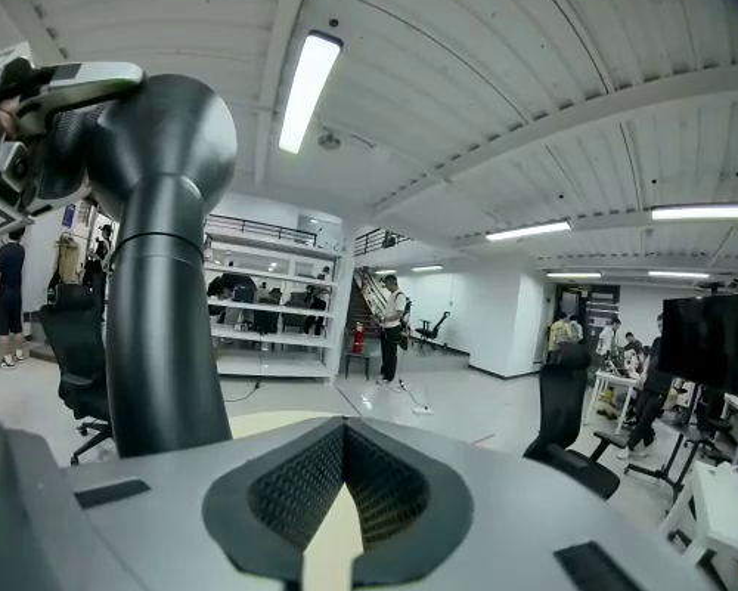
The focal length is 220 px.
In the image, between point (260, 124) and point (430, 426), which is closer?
point (260, 124)

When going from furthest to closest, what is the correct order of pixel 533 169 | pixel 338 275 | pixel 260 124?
pixel 338 275, pixel 533 169, pixel 260 124

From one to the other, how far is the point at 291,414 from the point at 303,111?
1883 mm

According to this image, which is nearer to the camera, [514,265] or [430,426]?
[430,426]

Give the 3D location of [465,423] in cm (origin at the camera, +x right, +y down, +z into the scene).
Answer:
(118.3, 150.4, 238.3)

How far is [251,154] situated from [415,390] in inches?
159.04

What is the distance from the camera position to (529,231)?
264.1 centimetres

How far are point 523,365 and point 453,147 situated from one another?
4884 millimetres

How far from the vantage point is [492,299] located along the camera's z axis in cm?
480.5

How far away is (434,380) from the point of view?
3.911 metres

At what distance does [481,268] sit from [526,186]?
2.870m

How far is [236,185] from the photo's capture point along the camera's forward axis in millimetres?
2787

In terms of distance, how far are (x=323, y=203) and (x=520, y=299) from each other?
4305 mm

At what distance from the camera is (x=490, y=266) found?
4.898 metres

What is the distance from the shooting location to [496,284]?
474.0cm

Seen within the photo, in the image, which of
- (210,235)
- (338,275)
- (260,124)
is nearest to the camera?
(260,124)

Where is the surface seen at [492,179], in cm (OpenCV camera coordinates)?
(150.5, -139.9, 243.2)

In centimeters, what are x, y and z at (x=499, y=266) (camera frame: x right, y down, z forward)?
(291.7, -65.4, 471.3)

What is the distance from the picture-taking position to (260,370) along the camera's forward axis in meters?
2.651

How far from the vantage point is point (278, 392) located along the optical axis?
2.476m

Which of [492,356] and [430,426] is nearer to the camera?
[430,426]

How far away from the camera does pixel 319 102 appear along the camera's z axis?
5.285ft

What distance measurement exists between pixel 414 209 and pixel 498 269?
2549 mm
